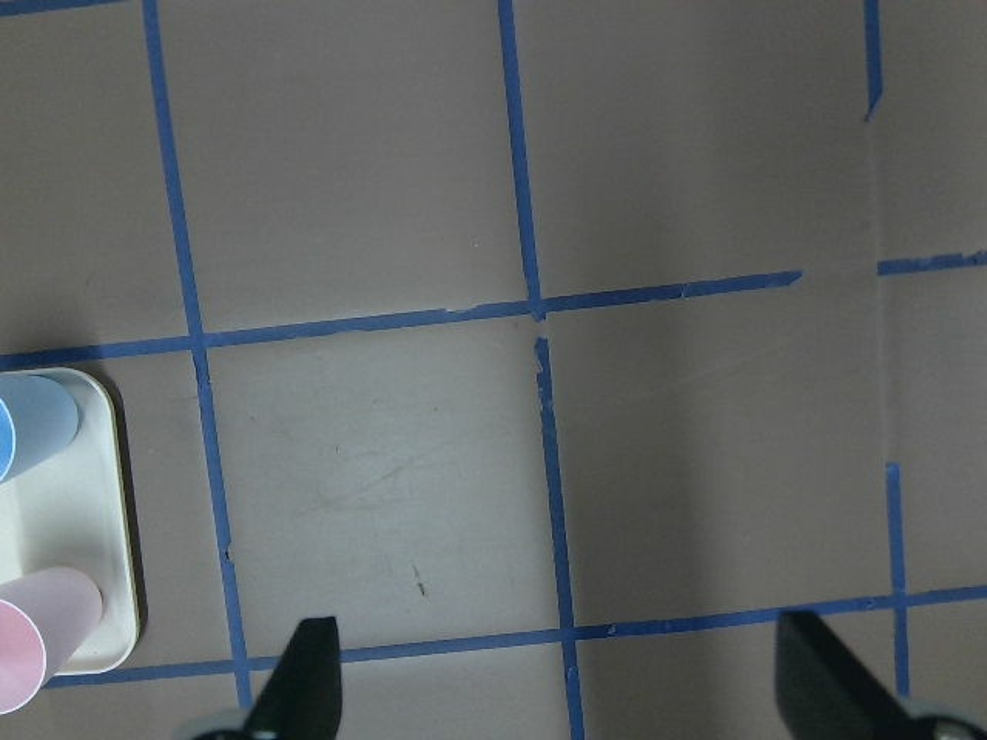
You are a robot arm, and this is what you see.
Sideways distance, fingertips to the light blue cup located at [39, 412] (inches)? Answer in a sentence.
In the left-right direction, the light blue cup located at [39, 412] is displaced from the claw by 12.1 in to the left.
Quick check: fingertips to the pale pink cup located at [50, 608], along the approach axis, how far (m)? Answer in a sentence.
In the pointing direction, the distance still to close between the jaws and the pale pink cup located at [50, 608] is 0.281 m.
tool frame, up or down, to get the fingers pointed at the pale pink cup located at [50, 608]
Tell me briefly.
Move the gripper down.
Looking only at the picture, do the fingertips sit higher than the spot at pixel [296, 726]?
Yes.
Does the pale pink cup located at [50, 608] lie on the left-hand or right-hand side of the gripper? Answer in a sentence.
Compared with the jaws, the pale pink cup located at [50, 608] is off to the left.
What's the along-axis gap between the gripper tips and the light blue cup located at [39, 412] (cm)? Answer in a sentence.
Along the gripper's pointing direction, the light blue cup located at [39, 412] lies ahead of the fingertips by 29.5 cm.
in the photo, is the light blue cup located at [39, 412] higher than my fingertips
Yes.
